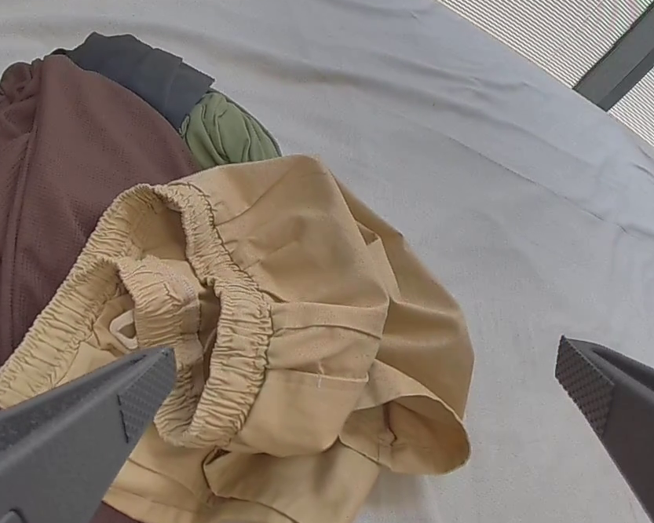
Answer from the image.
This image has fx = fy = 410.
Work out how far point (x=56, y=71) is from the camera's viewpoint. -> 26.1 cm
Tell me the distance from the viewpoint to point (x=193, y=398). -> 24.9 cm
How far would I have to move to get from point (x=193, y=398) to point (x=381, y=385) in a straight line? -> 12.4 cm
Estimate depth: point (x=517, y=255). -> 53.5 cm
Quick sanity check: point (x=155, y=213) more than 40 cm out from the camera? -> no
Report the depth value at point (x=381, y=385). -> 28.9 cm
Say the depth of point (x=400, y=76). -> 62.3 cm
